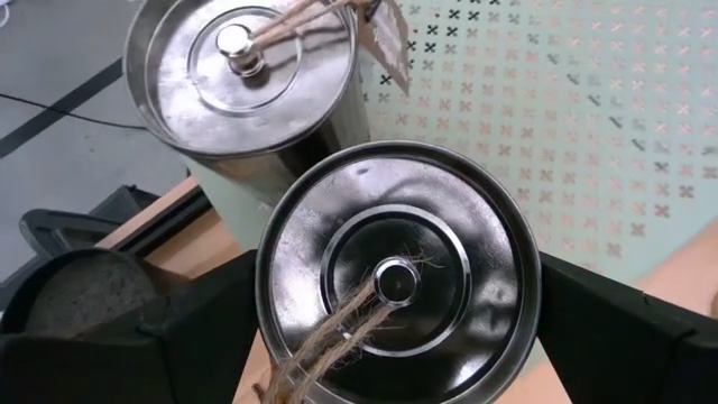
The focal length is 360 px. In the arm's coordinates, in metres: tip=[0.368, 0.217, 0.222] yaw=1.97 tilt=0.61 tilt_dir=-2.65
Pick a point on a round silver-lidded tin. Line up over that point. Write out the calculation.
Round silver-lidded tin: at (397, 217)
Going straight down, the gripper lands at: (395, 269)
Gap right in the image ≈ 0.001 m
Gap up in the image ≈ 0.013 m
Image right, in the arm's axes = (cos(yaw), sin(yaw)) = (cos(1.97), sin(1.97)) = (-0.389, 0.921)
Image up, in the arm's axes = (-sin(yaw), cos(yaw)) = (-0.921, -0.389)
Move = gap right × image right + gap up × image up = 0.001 × (-0.389, 0.921) + 0.013 × (-0.921, -0.389) = (-0.012, -0.004) m
Target = tip + move = (0.368, 0.217) + (-0.012, -0.004) = (0.356, 0.213) m
Distance to move = √((-0.012)² + (-0.004)²) = 0.013 m
Lined up to begin with (within 0.02 m)? 0.013 < 0.02, so yes
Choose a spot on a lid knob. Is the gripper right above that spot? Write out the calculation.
Lid knob: at (236, 44)
Going straight down, the gripper lands at: (395, 269)
Gap right in the image ≈ -0.048 m
Gap up in the image ≈ 0.067 m
Image right, in the arm's axes = (cos(yaw), sin(yaw)) = (cos(1.97), sin(1.97)) = (-0.389, 0.921)
Image up, in the arm's axes = (-sin(yaw), cos(yaw)) = (-0.921, -0.389)
Move = gap right × image right + gap up × image up = -0.048 × (-0.389, 0.921) + 0.067 × (-0.921, -0.389) = (-0.043, -0.070) m
Target = tip + move = (0.368, 0.217) + (-0.043, -0.070) = (0.325, 0.147) m
Distance to move = √((-0.043)² + (-0.070)²) = 0.082 m
Lined up (within 0.02 m)? 0.082 ≥ 0.02, so no
